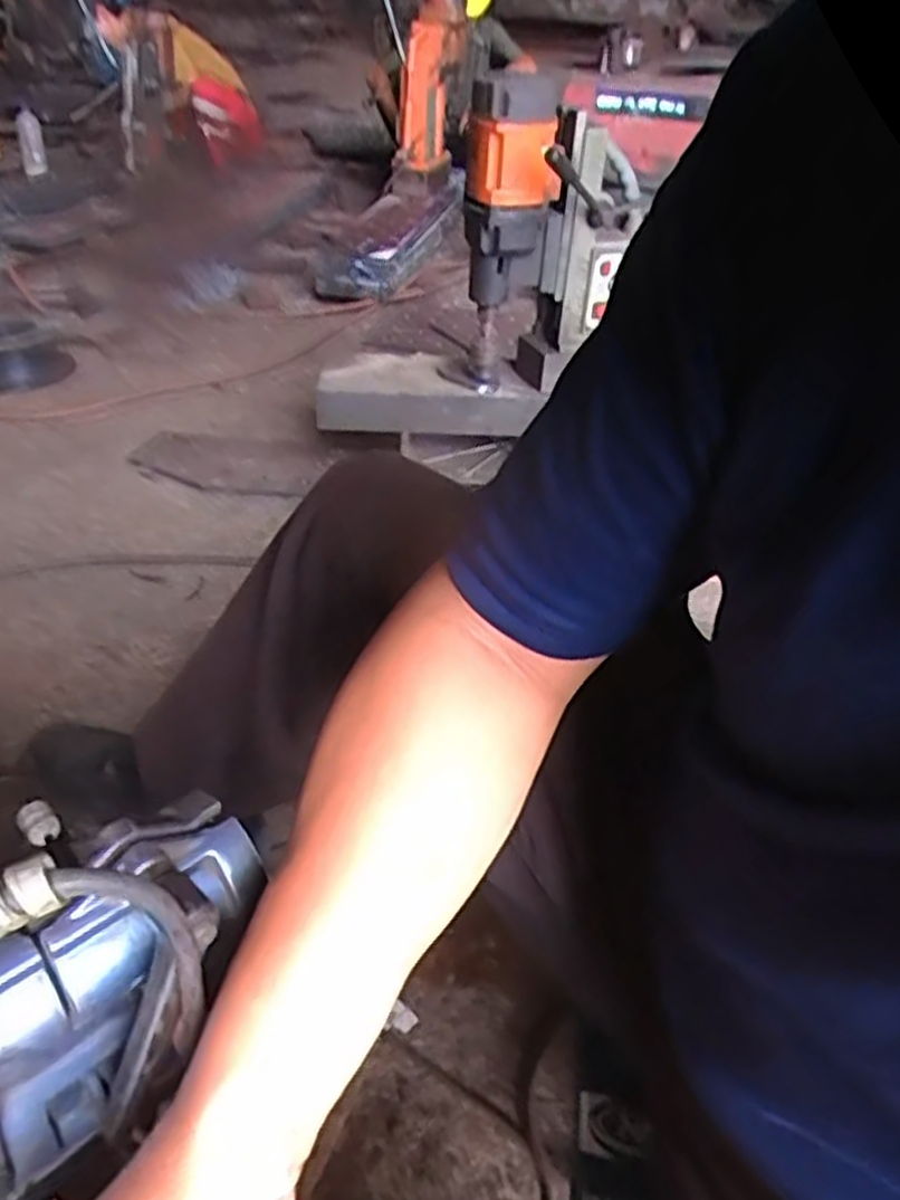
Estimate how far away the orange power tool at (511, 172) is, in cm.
124.6
